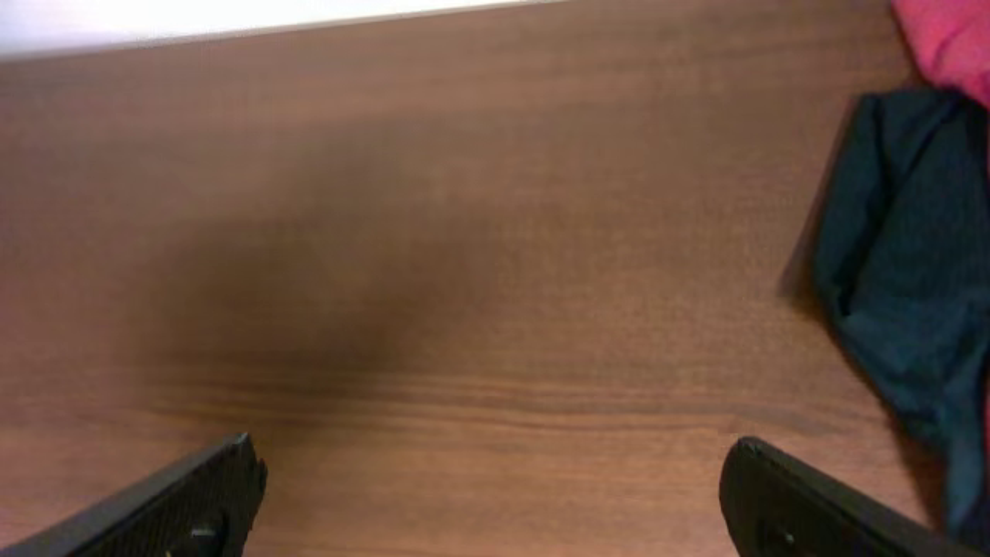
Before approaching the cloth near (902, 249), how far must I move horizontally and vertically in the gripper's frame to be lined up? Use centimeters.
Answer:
Move 25 cm to the right and 4 cm down.
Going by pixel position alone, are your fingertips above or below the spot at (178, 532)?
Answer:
In the shot, the fingertips are above the spot at (178, 532).
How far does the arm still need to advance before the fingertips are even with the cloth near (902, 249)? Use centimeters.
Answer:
The cloth near (902, 249) is 21 cm ahead.
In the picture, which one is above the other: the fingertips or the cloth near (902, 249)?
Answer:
In the picture, the cloth near (902, 249) is above the fingertips.
